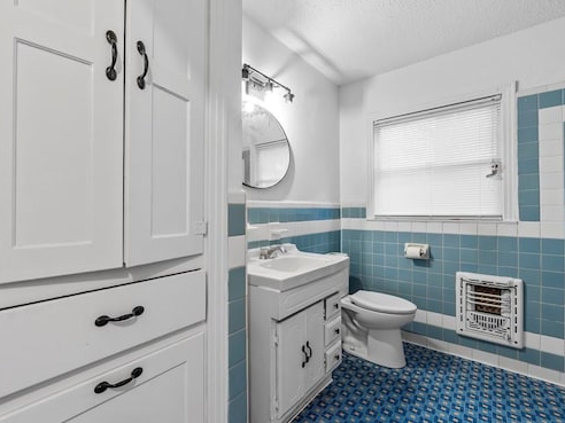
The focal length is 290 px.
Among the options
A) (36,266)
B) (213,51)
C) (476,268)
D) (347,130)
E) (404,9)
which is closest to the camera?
(36,266)

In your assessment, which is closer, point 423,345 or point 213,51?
point 213,51

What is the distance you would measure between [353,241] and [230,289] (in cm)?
204

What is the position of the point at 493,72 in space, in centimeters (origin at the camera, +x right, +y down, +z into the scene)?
(154, -103, 235)

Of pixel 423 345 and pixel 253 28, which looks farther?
pixel 423 345

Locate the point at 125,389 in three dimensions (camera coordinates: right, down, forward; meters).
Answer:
(-0.42, 0.47, 0.74)

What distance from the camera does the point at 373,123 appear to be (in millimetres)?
2837

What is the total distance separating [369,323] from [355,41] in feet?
6.92

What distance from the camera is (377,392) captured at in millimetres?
1919

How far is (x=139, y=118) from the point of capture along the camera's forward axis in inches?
28.5

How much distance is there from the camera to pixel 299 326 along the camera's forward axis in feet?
5.16

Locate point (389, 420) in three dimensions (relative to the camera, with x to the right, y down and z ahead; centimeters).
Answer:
(57, 113, 168)

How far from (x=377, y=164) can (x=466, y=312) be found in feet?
4.55

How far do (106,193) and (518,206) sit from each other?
2.63 meters

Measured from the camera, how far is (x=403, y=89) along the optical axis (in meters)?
2.70

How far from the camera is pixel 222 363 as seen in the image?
103 cm

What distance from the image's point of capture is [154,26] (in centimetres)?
77

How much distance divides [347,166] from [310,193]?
63 centimetres

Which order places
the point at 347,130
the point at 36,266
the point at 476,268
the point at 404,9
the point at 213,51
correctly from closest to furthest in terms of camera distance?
the point at 36,266 → the point at 213,51 → the point at 404,9 → the point at 476,268 → the point at 347,130

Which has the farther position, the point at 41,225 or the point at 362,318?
the point at 362,318

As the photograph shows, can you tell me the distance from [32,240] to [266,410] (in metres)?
1.32

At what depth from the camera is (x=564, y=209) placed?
2.15m

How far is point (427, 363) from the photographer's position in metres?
2.32
